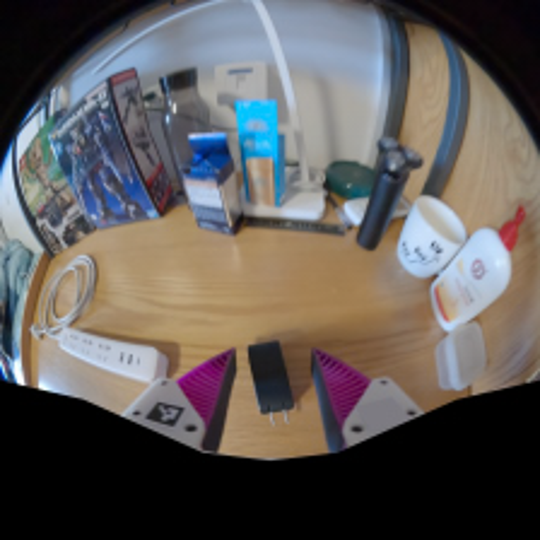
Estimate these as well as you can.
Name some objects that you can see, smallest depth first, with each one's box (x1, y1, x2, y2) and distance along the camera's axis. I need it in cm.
- white power strip: [60, 328, 169, 383], 18.0 cm
- white cup: [398, 195, 468, 277], 19.4 cm
- light blue box: [236, 99, 284, 207], 22.4 cm
- model kit box: [183, 133, 241, 234], 23.1 cm
- white power strip: [342, 198, 410, 227], 30.8 cm
- dark ruler: [243, 217, 345, 236], 31.6 cm
- green case: [325, 162, 376, 200], 34.0 cm

